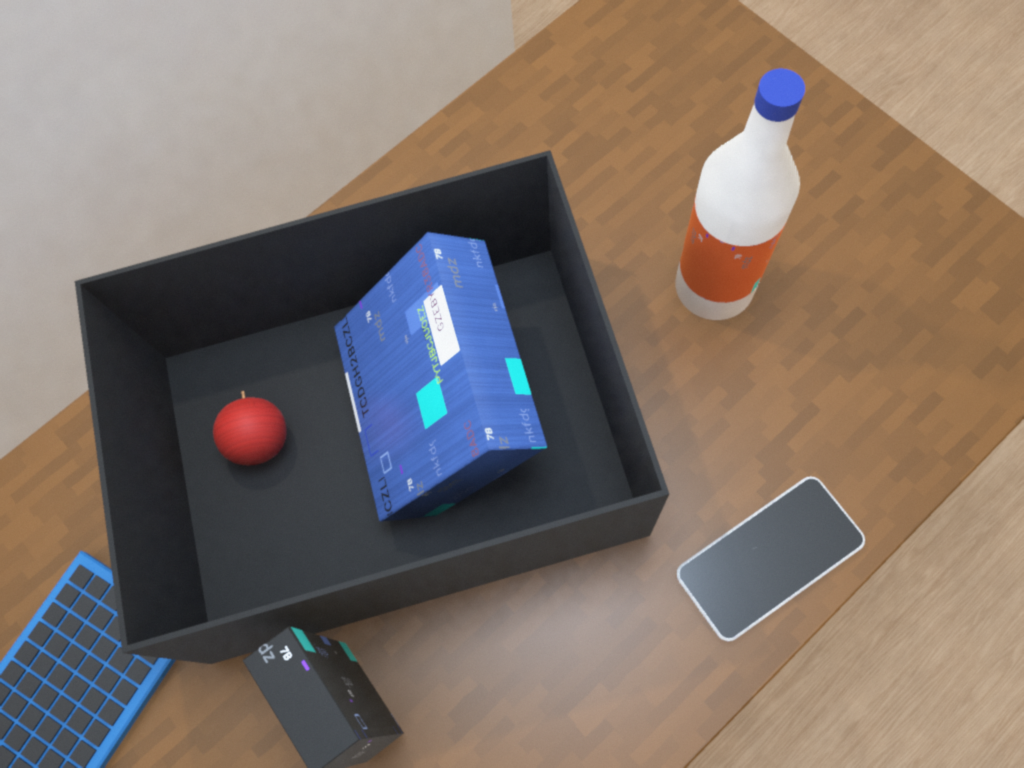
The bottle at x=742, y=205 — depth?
Depth: 69.9cm.

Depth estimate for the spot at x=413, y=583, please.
It's roughly 71.0cm from the lens.

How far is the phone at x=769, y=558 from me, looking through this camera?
Approximately 79.9cm.

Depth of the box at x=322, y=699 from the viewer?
Estimated at 62.2cm.

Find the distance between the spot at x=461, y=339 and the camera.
Around 71.8cm.

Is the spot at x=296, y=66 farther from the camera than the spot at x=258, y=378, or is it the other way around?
I think the spot at x=296, y=66.

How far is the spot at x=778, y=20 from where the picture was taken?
That's 187.3cm.

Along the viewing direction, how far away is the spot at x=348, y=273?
It's about 84.7cm away.

